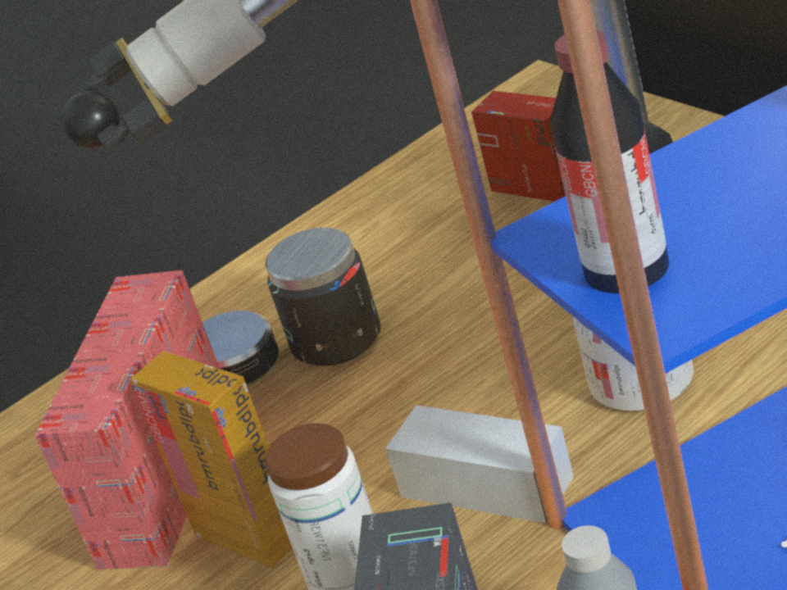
Q: Which is closer to the camera if you compare the spot at (33, 417) and the jar located at (319, 502)? Answer in a sentence.
A: The jar located at (319, 502) is nearer.
Q: Estimate the real-world distance between the spot at (33, 417) and the jar located at (319, 502). Tell me briefly.
A: Around 0.49 metres, point to point.
Q: Camera-to-box located at (114, 426) range? Tell me briefly.
A: Approximately 1.35 metres.
Q: Give an estimate of the distance between the spot at (152, 553) and the box located at (114, 426). Tell me briefly.
A: Somewhere around 0.13 metres.
Q: Tell me the distance between the camera and the spot at (456, 384). Tell me briefly.
A: Looks like 1.52 metres.
